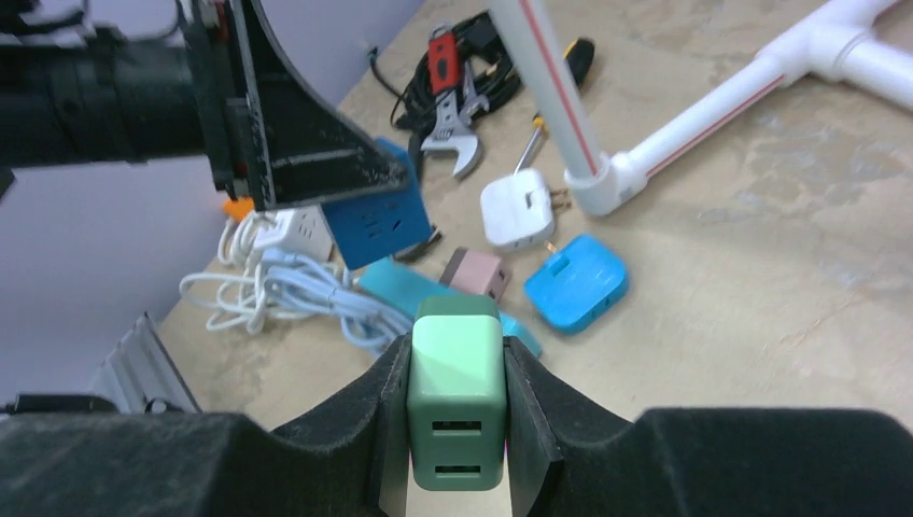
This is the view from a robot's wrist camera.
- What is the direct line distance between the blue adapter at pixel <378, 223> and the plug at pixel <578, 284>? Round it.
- ~14 cm
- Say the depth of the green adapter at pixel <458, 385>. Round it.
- ~11 cm
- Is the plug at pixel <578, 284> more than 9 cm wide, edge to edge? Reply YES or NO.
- NO
